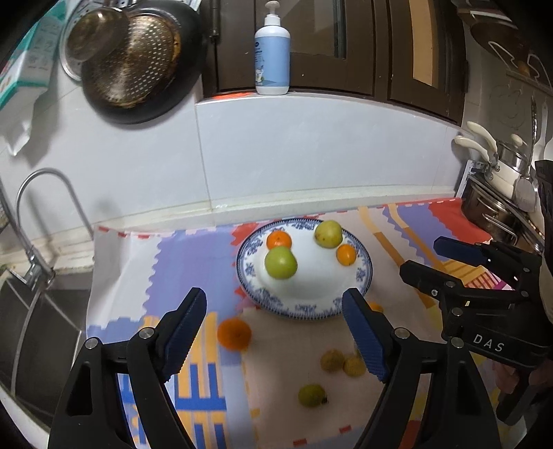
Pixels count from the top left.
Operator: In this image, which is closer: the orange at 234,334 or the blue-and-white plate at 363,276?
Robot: The orange
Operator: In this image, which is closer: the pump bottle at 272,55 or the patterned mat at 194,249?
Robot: The pump bottle
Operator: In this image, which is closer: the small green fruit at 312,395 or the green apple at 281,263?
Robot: The small green fruit
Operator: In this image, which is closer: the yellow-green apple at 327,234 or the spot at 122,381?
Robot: The spot at 122,381
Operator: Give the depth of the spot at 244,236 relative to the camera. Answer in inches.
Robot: 15.2 inches
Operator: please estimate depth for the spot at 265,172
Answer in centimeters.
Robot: 37.2 centimeters
